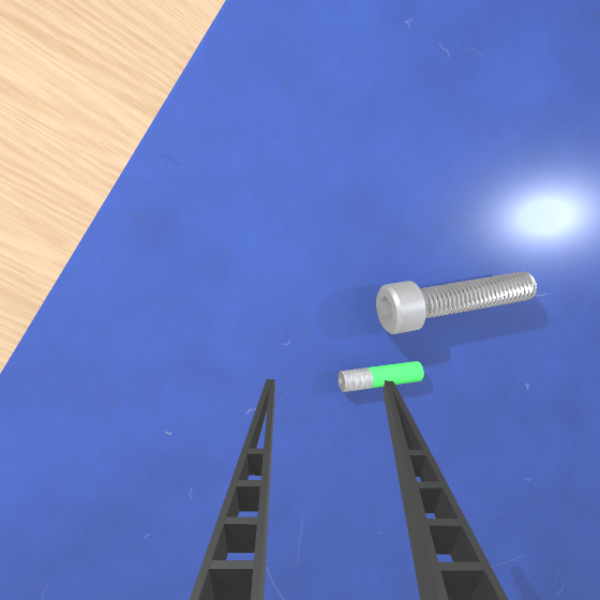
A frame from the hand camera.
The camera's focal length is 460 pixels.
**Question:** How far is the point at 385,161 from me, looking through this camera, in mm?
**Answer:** It's about 231 mm away.

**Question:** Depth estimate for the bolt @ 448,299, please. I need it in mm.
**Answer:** 228 mm from the camera.

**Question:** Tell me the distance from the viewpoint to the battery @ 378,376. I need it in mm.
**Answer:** The camera is 230 mm from the battery @ 378,376.

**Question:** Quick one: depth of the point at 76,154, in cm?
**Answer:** Close to 82.3 cm.

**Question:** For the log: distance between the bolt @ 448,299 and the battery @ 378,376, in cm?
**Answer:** Best guess: 5.2 cm.

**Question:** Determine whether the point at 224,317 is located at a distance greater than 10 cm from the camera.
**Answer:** yes

